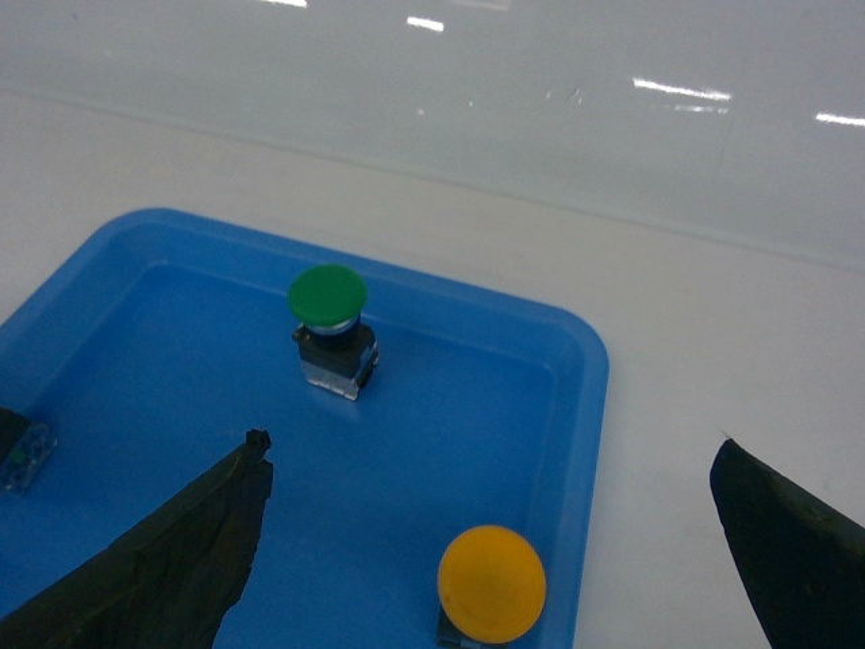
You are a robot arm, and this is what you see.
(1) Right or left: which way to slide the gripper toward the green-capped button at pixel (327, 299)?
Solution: Going by the photo, left.
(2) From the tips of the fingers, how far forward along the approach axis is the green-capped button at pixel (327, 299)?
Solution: About 16.6 centimeters.
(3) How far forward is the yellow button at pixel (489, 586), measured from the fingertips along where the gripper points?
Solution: Approx. 4.7 centimeters.
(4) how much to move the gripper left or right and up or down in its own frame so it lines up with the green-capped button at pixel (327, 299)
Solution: Move 7.0 centimeters left and 5.1 centimeters down.
